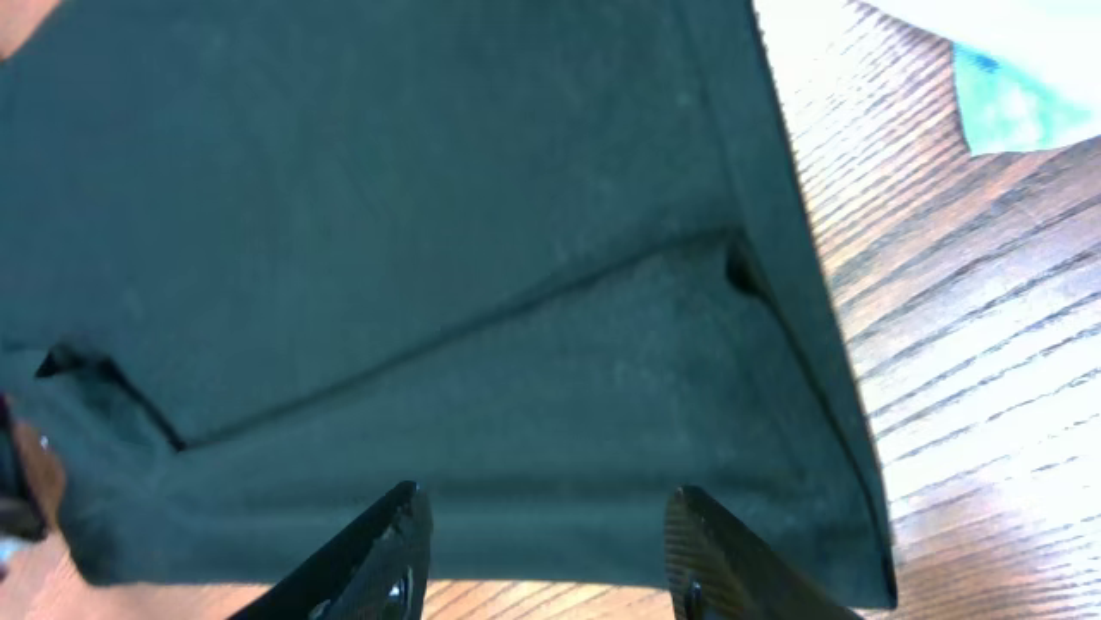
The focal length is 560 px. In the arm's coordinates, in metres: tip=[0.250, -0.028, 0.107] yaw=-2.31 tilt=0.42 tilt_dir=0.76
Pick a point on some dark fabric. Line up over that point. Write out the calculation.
Dark fabric: at (406, 250)
Going straight down, the gripper lands at: (684, 288)
Error right in the picture: about -0.119 m
Error up in the picture: about -0.003 m
Picture right, in the arm's axes = (cos(yaw), sin(yaw)) = (cos(-2.31), sin(-2.31)) = (-0.674, -0.739)
Picture up, in the arm's axes = (-sin(yaw), cos(yaw)) = (0.739, -0.674)
Move = error right * picture right + error up * picture up = -0.119 * (-0.674, -0.739) + (-0.003) * (0.739, -0.674) = (0.078, 0.090) m
Goal = tip + move = (0.250, -0.028) + (0.078, 0.090) = (0.328, 0.062) m
Length of the move = sqrt(0.078^2 + 0.090^2) = 0.119 m
Already lined up (within 0.02 m)? 0.119 >= 0.02, so no
